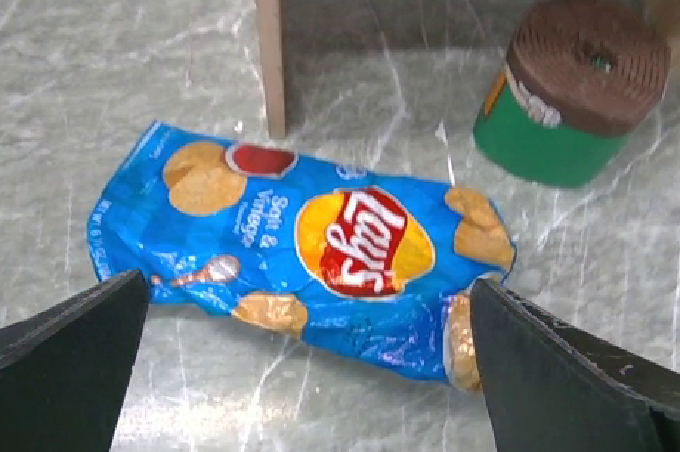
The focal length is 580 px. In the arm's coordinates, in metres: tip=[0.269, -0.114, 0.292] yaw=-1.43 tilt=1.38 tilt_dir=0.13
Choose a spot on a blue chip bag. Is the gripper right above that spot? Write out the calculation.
Blue chip bag: at (349, 260)
Where the gripper would land: (292, 441)
Offset right in the picture ≈ 0.031 m
Offset up in the picture ≈ 0.101 m
Picture right, in the arm's axes = (cos(yaw), sin(yaw)) = (cos(-1.43), sin(-1.43)) = (0.140, -0.990)
Picture up, in the arm's axes = (-sin(yaw), cos(yaw)) = (0.990, 0.140)
Move = offset right × picture right + offset up × picture up = 0.031 × (0.140, -0.990) + 0.101 × (0.990, 0.140) = (0.104, -0.017) m
Target = tip + move = (0.269, -0.114) + (0.104, -0.017) = (0.373, -0.131) m
Length of the move = √(0.104² + (-0.017)²) = 0.105 m
Lined up (within 0.02 m)? 0.105 ≥ 0.02, so no
